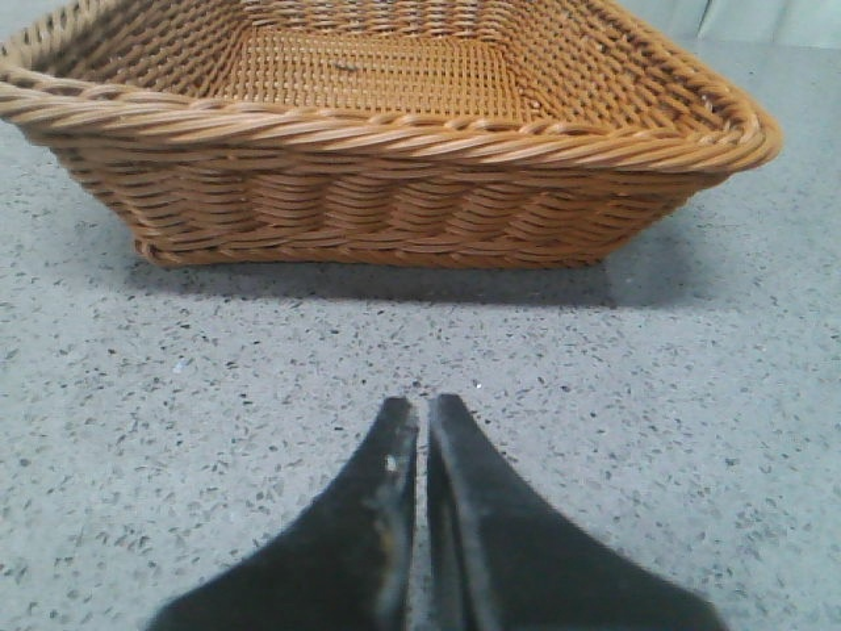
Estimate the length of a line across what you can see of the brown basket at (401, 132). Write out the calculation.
Physical size ≈ 21.4 cm
Edge pixels: (26, 133), (779, 133)
Size in pixels = 779 − 26 = 753 px
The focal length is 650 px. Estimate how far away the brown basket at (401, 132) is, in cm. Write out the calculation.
Distance = focal length × physical size ÷ size in pixels = 650 × 21.4 ÷ 753 = 18.5 cm
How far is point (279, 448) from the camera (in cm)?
16.6
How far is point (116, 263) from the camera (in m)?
0.225
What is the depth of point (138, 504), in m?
0.150
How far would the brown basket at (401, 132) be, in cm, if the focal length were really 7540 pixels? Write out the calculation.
Distance = focal length × physical size ÷ size in pixels = 7540 × 21.4 ÷ 753 = 214.3 cm
